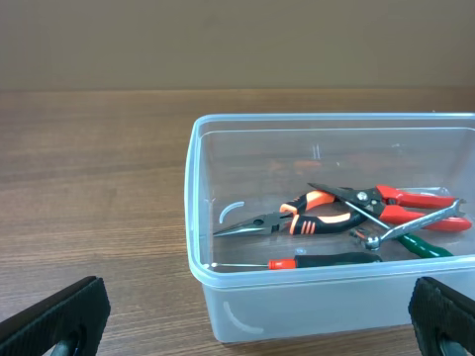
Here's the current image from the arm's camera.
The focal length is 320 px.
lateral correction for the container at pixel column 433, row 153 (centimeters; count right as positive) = 19
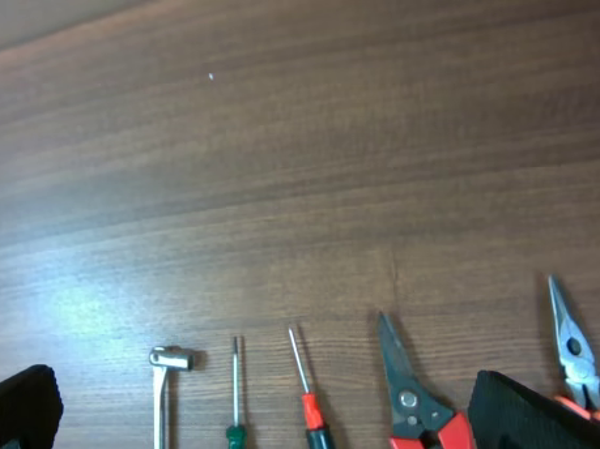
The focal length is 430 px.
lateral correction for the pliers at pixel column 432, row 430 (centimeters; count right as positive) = 11
